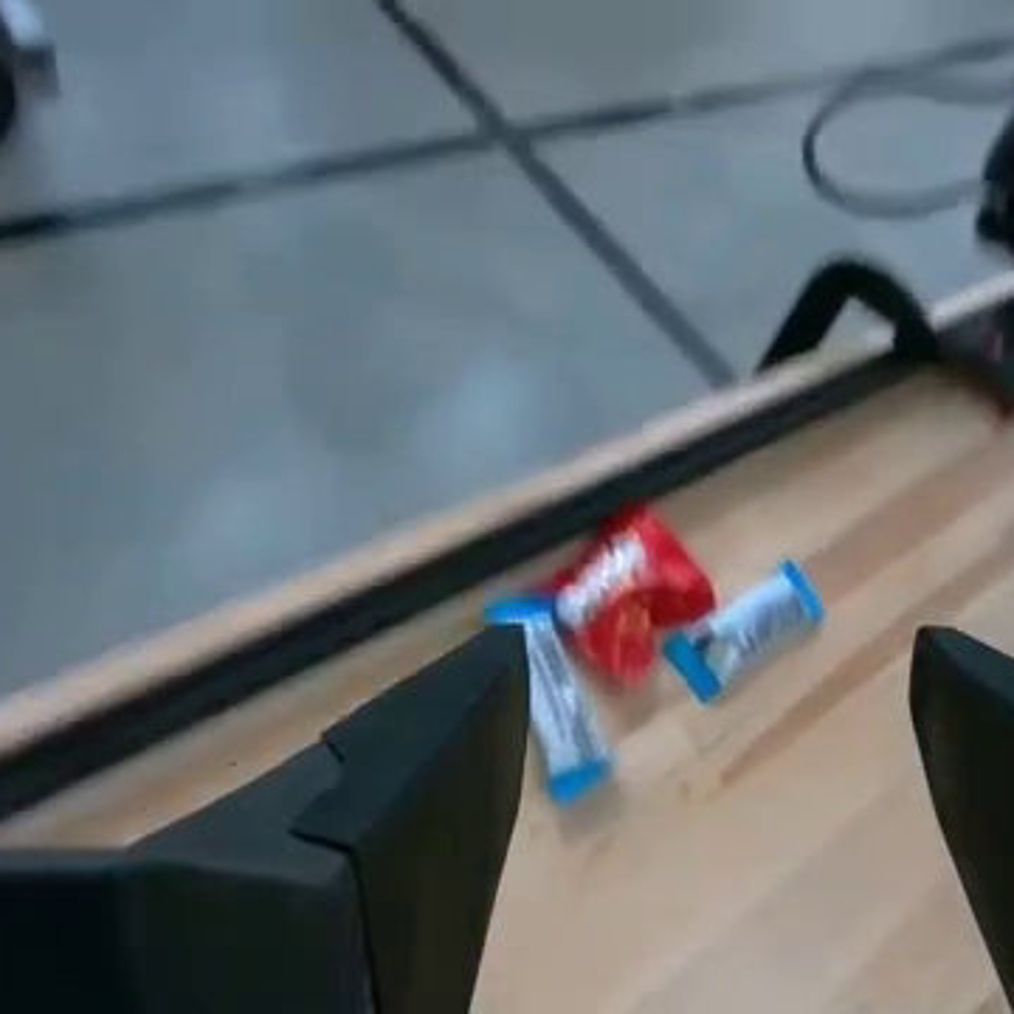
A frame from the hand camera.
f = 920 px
Do you know how wide the red candy packet is? -> 0.072m
Depth reading at the red candy packet? -> 0.437m
